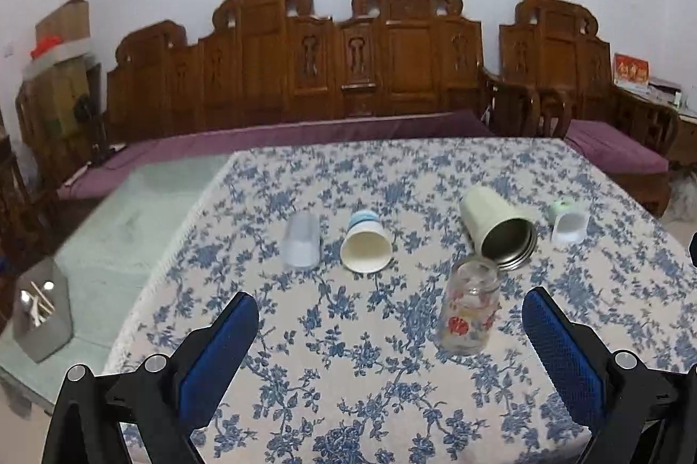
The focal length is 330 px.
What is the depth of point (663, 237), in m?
0.496
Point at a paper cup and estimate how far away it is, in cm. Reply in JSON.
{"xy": [366, 246], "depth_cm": 45.1}
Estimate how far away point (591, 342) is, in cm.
7.5
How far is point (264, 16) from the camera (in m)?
1.308
